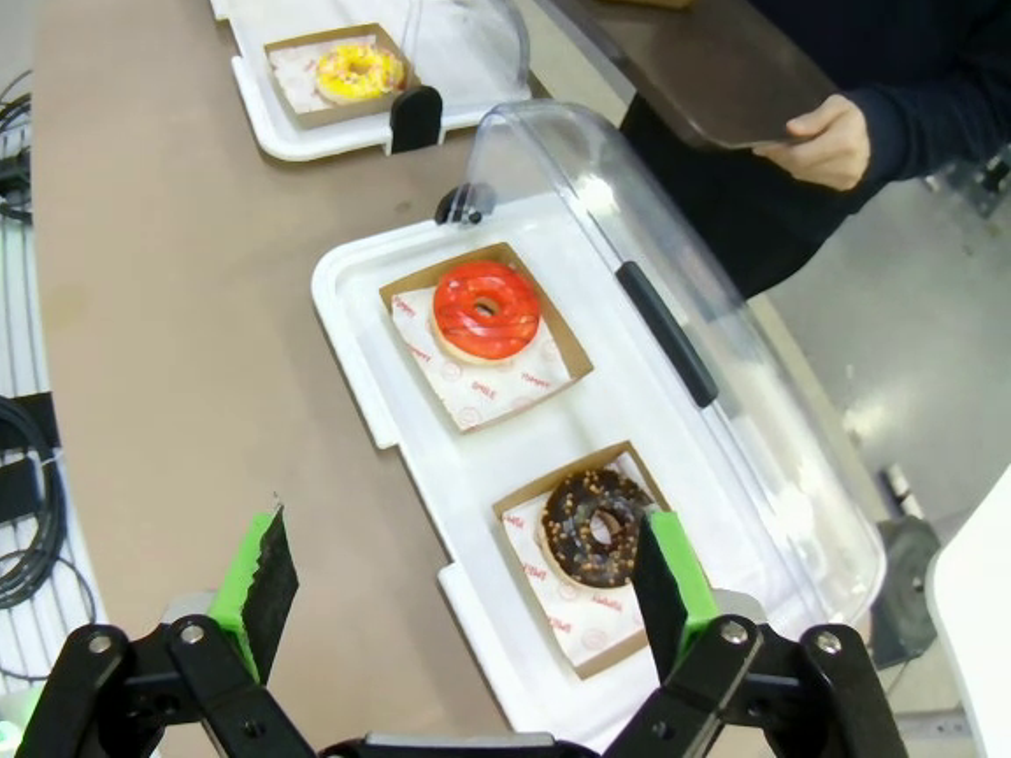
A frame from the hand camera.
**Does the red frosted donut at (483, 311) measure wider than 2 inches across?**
Yes

